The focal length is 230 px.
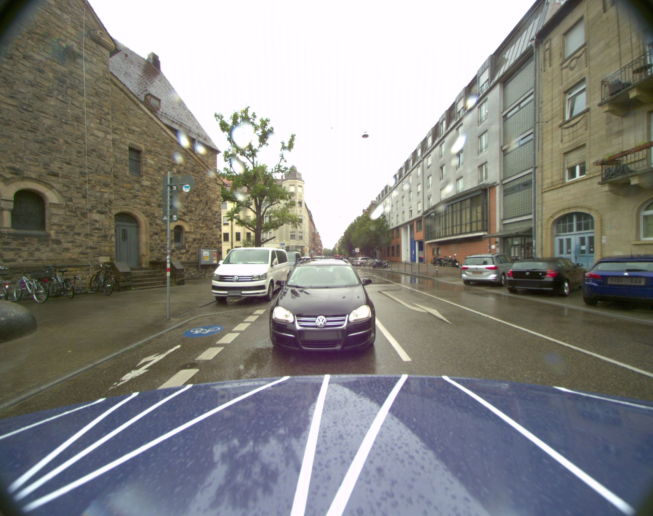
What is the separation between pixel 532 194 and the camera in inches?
638

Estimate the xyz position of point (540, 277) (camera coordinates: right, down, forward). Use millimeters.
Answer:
(7744, 612, 8357)

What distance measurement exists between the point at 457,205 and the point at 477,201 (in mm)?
2747

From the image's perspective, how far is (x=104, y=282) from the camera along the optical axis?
8906 millimetres

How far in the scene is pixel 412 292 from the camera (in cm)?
1080

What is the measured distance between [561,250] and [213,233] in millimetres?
22904

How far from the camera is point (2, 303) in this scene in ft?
21.1

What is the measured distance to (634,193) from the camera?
10194 millimetres

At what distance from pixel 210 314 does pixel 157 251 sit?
855 centimetres

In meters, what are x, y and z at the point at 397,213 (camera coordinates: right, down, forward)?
(14.13, -9.47, 46.39)

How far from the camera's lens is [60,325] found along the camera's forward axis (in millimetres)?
5453

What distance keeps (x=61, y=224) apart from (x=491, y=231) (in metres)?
26.6

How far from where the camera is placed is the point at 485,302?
11109 mm

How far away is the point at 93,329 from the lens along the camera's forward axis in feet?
17.3

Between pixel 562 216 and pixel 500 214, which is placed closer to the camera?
pixel 562 216

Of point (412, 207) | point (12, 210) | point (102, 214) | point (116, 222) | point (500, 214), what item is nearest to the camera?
point (12, 210)

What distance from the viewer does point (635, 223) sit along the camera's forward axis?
1025 centimetres

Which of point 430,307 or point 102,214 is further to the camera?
point 102,214

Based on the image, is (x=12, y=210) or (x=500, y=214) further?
(x=500, y=214)

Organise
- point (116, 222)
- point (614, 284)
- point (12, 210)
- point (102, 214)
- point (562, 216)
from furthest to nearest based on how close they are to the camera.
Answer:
point (562, 216) > point (116, 222) > point (102, 214) > point (12, 210) > point (614, 284)

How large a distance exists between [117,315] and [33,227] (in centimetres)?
578

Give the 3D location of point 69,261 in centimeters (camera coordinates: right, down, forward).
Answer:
(-994, 3, 884)

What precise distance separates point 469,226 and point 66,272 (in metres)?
28.5
